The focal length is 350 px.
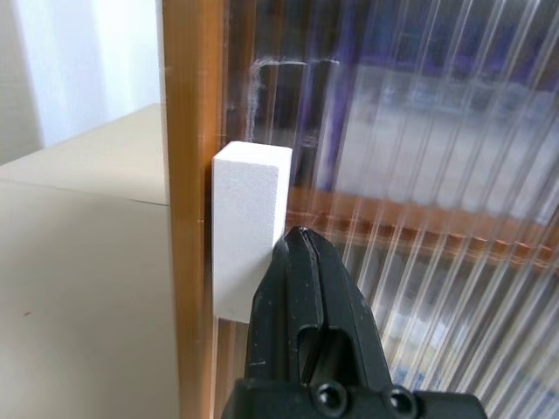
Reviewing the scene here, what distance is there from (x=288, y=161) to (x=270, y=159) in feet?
0.036

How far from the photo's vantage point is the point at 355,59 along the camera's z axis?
0.306 ft

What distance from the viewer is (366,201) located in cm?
11.4

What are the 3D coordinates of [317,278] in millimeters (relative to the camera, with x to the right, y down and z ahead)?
(9, 16, 80)

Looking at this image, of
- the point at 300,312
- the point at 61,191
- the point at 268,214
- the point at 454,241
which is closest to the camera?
the point at 300,312

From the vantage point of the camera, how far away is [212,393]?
127mm

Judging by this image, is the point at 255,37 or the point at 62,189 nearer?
the point at 255,37

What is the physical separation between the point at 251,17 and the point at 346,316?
0.079 meters

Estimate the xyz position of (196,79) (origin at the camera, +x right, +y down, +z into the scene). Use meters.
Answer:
(-0.019, -0.031, 0.081)

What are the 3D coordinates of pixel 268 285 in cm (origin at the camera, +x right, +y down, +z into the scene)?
(-0.2, 1.7, 8.1)

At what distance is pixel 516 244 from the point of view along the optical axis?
11.2 cm

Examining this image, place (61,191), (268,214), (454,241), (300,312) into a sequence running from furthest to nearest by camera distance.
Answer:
(61,191) → (454,241) → (268,214) → (300,312)

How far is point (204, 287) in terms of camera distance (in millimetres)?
105

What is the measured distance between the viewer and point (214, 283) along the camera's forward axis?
0.326ft

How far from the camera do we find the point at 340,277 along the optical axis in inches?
3.25

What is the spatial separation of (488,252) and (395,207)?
3.5 centimetres

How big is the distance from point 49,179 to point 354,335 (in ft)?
1.439

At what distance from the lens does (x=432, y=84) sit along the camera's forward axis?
0.094 m

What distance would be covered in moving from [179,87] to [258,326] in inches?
2.28

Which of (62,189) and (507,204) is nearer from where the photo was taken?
(507,204)

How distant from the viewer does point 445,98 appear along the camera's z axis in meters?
0.094
